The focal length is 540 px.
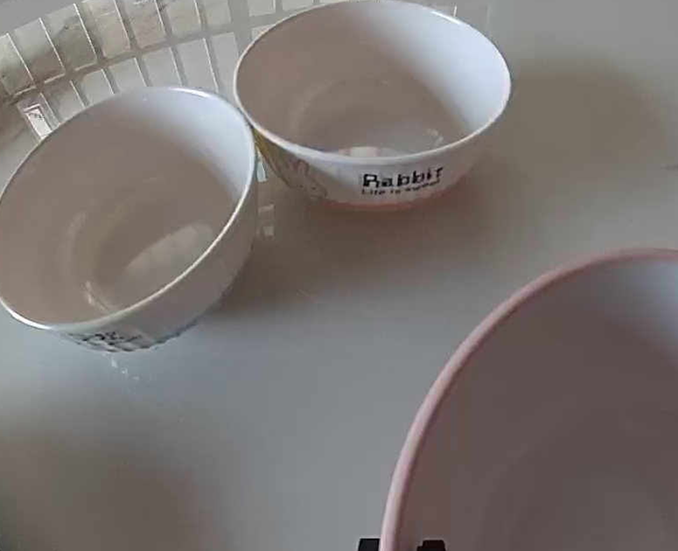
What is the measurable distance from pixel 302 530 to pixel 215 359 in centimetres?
8.0

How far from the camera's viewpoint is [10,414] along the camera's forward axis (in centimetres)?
21.5

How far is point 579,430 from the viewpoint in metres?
0.14

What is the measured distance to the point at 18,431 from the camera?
0.21 meters

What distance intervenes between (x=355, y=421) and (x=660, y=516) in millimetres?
120

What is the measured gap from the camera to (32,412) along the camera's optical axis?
0.707ft

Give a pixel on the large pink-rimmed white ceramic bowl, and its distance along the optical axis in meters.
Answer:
(637, 507), 0.139 meters

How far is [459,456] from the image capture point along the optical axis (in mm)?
115

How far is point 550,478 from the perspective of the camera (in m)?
0.14

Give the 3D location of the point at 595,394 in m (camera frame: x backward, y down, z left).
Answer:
(-0.136, 0.031, -0.072)

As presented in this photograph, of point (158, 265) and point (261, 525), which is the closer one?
point (261, 525)

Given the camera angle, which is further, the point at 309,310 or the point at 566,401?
the point at 309,310

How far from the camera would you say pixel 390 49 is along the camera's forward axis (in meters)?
0.26

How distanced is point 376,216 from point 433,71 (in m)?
0.08

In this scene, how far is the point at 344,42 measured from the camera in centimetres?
25.5

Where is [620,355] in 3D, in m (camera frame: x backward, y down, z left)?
(-0.130, 0.019, -0.076)

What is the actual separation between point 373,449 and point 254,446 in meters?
0.05

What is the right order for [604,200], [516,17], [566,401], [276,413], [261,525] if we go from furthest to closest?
[516,17]
[604,200]
[276,413]
[261,525]
[566,401]
